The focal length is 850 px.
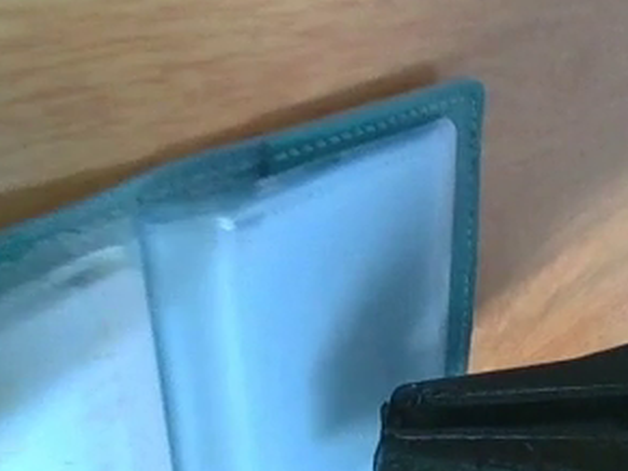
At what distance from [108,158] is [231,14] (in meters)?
0.028

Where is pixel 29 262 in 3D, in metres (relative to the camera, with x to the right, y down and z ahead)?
(-0.034, 0.004, 0.108)

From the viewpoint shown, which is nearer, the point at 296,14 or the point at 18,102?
the point at 18,102

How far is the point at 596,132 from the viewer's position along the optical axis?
23.6 centimetres

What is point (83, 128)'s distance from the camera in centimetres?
11.8

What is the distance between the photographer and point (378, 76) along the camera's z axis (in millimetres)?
159

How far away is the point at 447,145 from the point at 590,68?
7.9 cm

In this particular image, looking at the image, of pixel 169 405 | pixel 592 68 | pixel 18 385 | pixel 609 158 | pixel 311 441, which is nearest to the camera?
pixel 18 385

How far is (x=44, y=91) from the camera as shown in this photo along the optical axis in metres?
0.112

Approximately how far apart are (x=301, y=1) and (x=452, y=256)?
0.209 feet

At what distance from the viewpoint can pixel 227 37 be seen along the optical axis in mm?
131

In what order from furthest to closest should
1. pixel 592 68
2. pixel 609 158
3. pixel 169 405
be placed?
pixel 609 158 → pixel 592 68 → pixel 169 405

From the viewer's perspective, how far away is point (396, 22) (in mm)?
158

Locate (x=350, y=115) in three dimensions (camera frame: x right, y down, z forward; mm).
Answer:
(7, -20, 149)

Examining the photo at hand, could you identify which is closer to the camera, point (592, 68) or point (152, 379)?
point (152, 379)

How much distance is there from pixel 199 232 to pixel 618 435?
0.242ft

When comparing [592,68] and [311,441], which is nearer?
[311,441]

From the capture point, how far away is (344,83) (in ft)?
0.499

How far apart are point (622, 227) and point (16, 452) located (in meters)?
0.217

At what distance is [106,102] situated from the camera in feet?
0.391

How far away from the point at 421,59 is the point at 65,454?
0.320 feet

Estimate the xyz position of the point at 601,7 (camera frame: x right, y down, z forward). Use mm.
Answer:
(74, -59, 216)

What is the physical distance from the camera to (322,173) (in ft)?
0.459
